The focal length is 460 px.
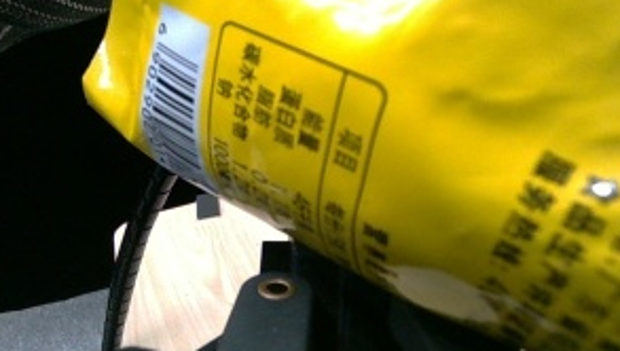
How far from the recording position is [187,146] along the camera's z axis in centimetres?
9.1

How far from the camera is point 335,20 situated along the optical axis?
71 millimetres

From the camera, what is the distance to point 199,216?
413 millimetres

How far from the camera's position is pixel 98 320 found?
1.26 m

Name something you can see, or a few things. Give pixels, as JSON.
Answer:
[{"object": "bag", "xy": [468, 117]}]

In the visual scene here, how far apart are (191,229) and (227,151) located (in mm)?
324

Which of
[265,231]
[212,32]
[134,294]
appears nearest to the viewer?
[212,32]

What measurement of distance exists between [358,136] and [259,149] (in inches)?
0.75

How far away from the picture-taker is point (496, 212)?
6.5 cm

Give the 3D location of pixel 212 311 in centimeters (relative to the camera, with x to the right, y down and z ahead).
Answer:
(-6.4, 9.0, 29.8)

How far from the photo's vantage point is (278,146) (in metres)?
0.08

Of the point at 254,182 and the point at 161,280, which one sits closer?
the point at 254,182

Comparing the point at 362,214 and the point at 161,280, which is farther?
the point at 161,280

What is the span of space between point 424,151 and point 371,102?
0.01 m

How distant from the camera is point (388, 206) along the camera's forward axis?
73 mm

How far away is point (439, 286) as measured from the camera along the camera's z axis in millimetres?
62

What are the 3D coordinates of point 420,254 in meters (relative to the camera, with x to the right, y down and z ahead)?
(0.017, 0.013, 0.074)
